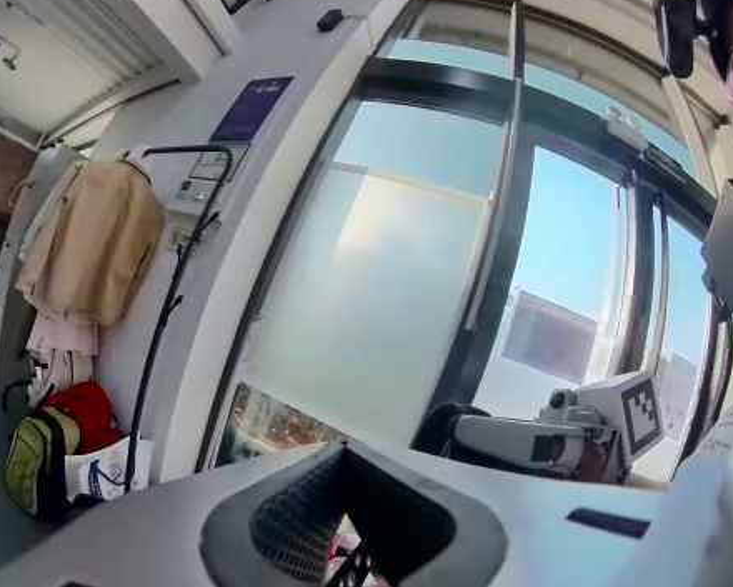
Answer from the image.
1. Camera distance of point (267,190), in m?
~1.074m.
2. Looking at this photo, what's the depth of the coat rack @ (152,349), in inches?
~24.8in.
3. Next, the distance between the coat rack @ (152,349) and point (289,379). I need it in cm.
~69.0cm.
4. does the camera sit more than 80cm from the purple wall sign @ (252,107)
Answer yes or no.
Yes.
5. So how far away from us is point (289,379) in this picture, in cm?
~119.4cm.
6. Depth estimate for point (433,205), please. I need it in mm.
~1330mm.
